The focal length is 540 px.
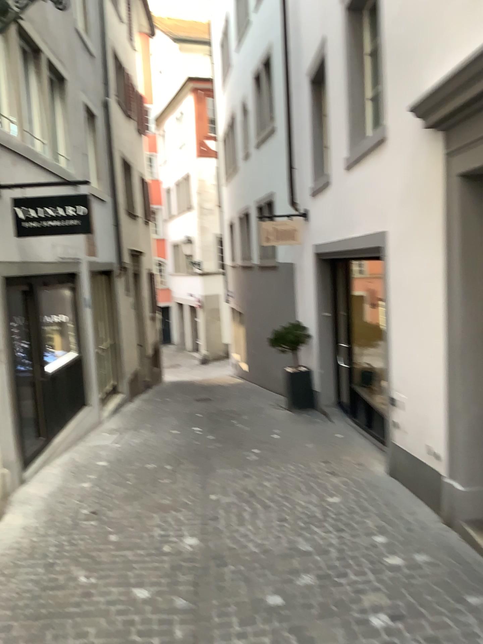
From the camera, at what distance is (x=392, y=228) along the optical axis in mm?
4457

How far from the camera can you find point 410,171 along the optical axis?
13.4 ft

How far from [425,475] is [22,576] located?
9.77 feet

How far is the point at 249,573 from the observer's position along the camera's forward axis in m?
3.29

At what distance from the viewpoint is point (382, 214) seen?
465 cm

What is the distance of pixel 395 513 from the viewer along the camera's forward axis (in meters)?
4.05

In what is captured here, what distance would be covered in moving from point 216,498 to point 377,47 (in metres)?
4.11

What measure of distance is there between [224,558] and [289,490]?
4.40ft

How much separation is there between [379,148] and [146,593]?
3.83 m

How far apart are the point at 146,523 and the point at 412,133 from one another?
142 inches

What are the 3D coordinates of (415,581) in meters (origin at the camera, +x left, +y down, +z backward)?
(-0.98, 1.48, -3.06)

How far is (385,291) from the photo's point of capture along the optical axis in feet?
15.8

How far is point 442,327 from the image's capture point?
146 inches

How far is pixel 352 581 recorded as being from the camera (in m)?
3.11

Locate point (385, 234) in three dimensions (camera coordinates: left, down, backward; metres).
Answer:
(-1.22, -0.74, -4.63)

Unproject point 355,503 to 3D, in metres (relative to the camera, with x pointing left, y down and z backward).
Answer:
(-0.90, 1.47, -4.33)

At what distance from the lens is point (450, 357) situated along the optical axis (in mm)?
3633

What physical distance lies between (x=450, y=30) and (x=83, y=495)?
4588 millimetres
